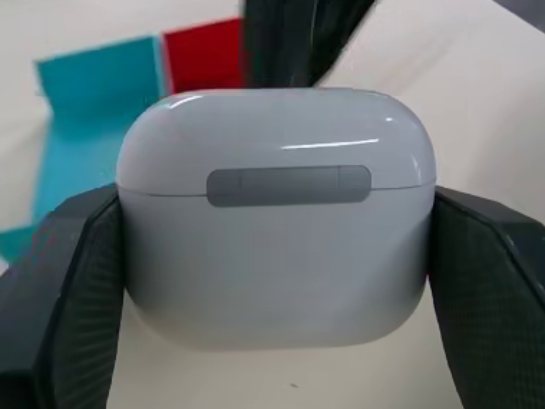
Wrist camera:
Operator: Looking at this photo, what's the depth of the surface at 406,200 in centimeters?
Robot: 8.7
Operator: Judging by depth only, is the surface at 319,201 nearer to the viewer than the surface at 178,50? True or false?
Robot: true
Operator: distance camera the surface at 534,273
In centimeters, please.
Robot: 6.8
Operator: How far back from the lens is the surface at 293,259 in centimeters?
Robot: 8.7
